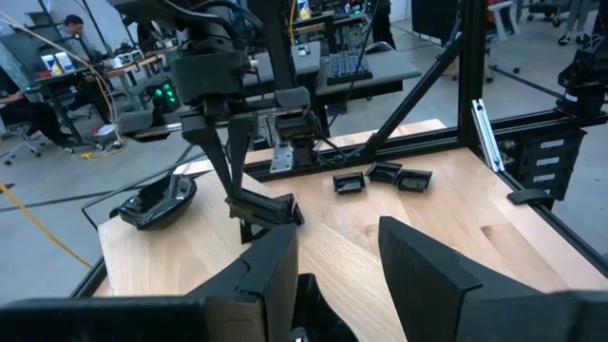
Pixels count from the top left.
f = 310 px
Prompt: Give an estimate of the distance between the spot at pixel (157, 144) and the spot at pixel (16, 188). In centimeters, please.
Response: 146.7 centimeters.

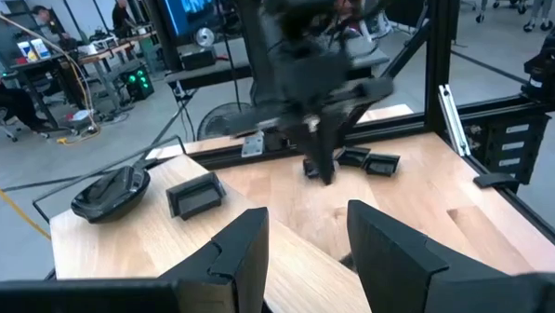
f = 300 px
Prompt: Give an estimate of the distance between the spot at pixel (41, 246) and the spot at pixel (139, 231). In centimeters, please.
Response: 227.1 centimeters.

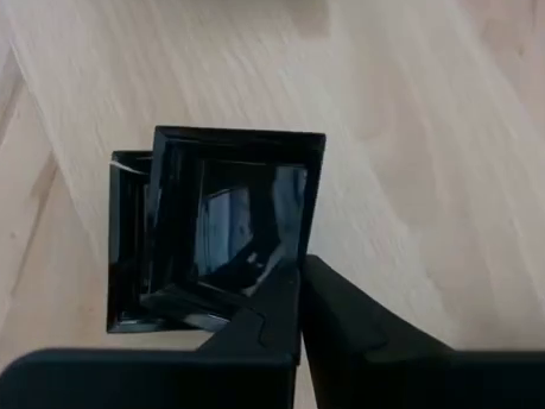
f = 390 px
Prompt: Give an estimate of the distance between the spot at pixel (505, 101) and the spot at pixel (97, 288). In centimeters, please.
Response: 27.4 centimeters.

